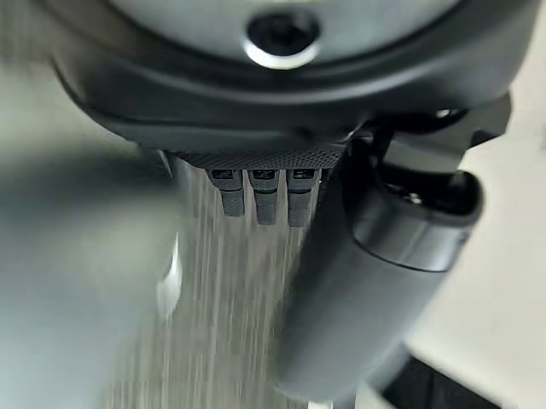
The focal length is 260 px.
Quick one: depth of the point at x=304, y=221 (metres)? 0.171
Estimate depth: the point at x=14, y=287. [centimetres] 9.0
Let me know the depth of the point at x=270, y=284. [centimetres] 66.4
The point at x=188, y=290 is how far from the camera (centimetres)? 56.5
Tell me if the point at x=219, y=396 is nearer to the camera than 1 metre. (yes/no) Yes.
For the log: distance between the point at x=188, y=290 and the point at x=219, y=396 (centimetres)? 28.7
